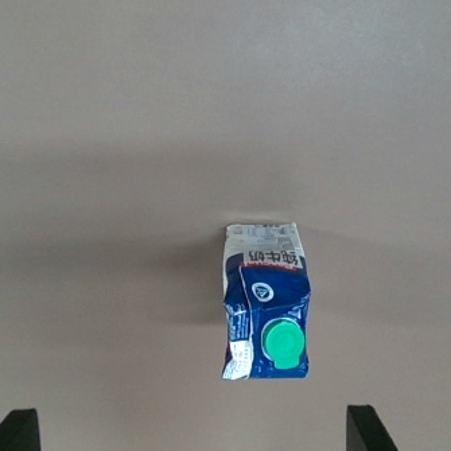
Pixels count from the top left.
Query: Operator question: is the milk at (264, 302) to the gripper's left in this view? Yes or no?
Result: No
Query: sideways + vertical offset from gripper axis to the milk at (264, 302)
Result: 1.6 inches to the right, 0.9 inches down
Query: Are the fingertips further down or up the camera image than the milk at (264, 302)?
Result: Down
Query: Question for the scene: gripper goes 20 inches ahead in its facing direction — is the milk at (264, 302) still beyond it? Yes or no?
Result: No
